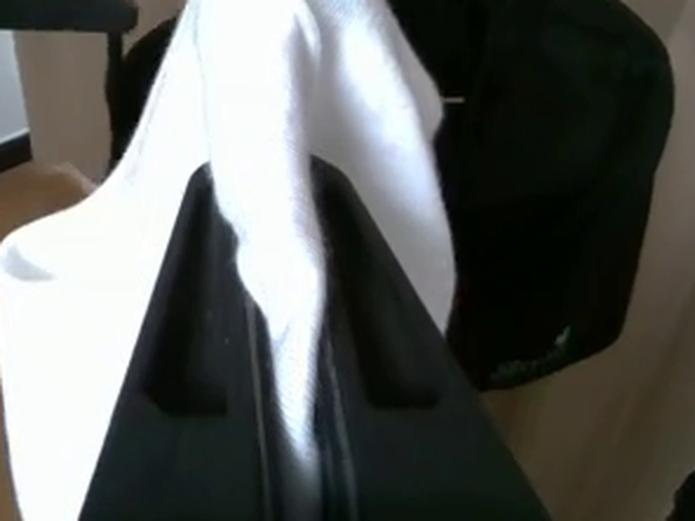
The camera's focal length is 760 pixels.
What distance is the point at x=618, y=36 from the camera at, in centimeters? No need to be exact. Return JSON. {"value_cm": 57}
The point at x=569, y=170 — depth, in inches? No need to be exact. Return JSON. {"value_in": 25}
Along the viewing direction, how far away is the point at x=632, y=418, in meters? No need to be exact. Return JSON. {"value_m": 1.14}
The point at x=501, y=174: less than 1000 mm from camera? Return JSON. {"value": true}
